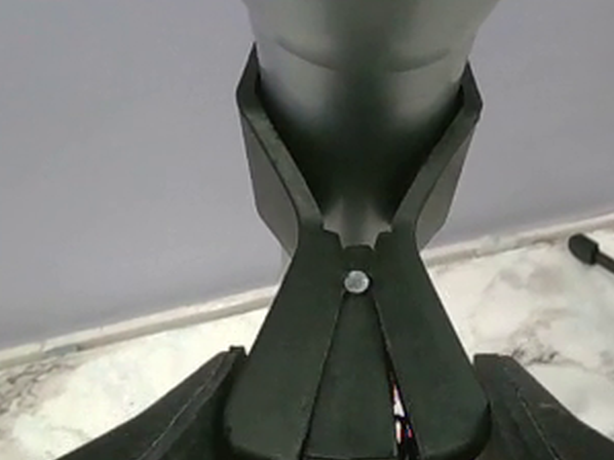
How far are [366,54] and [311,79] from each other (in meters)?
0.01

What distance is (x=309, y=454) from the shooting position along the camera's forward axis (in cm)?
11.9

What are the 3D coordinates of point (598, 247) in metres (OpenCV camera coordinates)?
(0.182, 0.011, 0.486)

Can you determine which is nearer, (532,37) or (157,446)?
(157,446)

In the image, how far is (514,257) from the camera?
1.635 ft

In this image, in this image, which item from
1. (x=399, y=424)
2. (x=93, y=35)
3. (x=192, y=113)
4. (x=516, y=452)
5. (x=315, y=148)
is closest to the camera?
(x=516, y=452)

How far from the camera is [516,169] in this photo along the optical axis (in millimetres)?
456

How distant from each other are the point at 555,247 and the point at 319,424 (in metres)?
0.41

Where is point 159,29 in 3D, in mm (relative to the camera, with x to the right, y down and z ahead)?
(-53, -73, 307)

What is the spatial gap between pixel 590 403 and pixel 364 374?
1.190 feet

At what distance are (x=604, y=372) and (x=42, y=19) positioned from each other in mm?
351

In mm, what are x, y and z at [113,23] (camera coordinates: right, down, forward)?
(-67, -73, 299)

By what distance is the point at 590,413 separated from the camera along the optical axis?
17.46 inches

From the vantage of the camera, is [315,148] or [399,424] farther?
[315,148]

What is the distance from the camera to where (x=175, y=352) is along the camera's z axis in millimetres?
459

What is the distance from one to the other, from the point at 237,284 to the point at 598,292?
223mm

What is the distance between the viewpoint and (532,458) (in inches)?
3.59

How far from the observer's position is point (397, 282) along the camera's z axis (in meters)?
0.14

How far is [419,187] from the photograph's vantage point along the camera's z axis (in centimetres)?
16.2

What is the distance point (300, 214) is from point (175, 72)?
0.608 feet

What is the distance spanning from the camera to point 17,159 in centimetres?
34.4

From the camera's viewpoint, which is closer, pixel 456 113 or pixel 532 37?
pixel 456 113

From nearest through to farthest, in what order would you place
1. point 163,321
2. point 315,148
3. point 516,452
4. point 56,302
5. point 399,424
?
point 516,452 → point 399,424 → point 315,148 → point 56,302 → point 163,321
